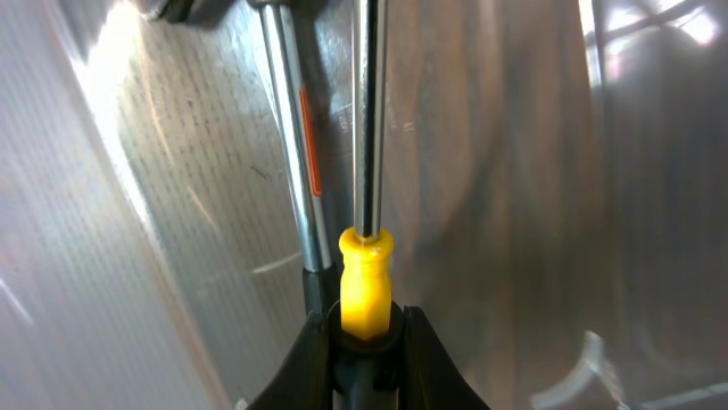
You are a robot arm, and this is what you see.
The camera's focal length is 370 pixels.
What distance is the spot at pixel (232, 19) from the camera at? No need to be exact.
12 cm, roughly.
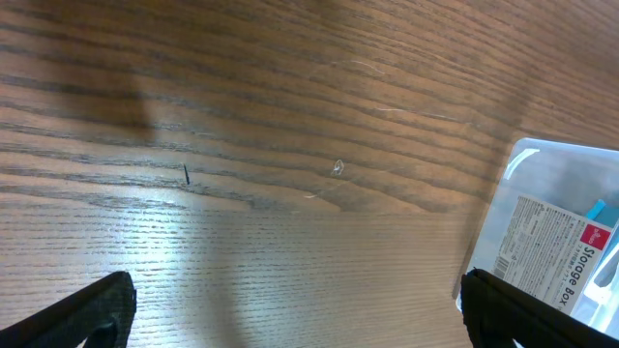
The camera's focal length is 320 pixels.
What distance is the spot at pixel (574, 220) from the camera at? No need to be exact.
20 cm, roughly.
